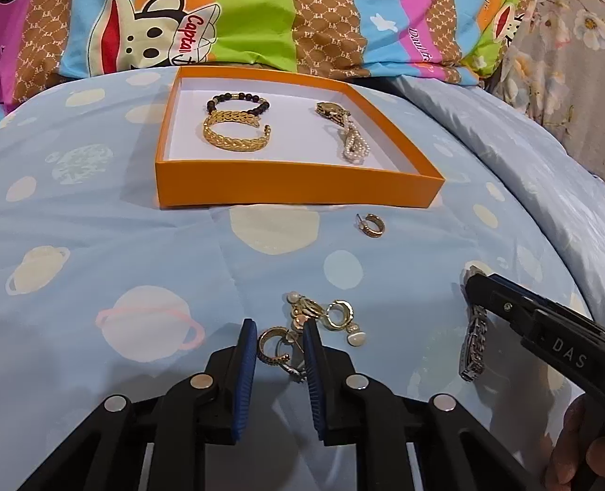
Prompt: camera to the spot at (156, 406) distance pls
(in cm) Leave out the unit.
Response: 7

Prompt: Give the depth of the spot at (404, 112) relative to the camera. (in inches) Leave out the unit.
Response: 16

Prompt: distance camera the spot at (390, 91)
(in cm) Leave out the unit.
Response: 51

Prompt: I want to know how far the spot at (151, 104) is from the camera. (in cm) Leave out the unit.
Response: 24

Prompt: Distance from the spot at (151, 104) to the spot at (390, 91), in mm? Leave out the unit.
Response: 466

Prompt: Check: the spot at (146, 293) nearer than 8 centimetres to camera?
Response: no

